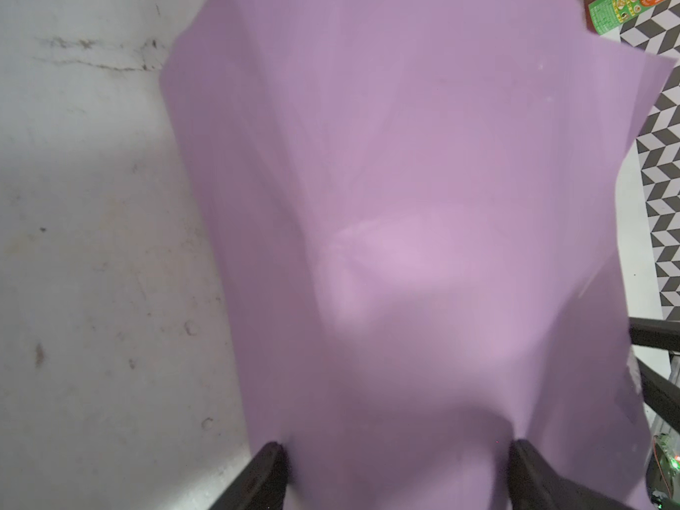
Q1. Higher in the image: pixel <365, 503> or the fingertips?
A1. the fingertips

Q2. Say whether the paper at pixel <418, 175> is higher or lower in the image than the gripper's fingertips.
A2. higher

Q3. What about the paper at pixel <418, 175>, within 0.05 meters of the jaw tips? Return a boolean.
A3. false

